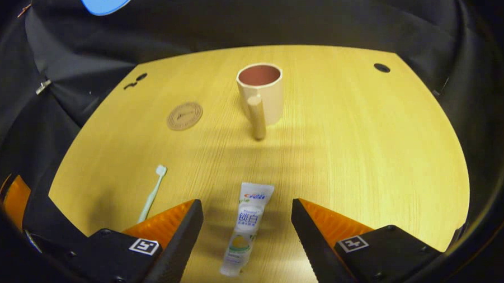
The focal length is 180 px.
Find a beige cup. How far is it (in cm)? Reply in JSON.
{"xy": [259, 78], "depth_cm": 33.1}
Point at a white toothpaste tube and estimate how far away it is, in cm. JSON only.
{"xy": [257, 194], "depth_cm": 22.8}
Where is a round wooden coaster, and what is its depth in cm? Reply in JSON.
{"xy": [184, 116], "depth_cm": 39.7}
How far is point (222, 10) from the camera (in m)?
0.44
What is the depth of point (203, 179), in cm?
27.7
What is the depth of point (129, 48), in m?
0.57
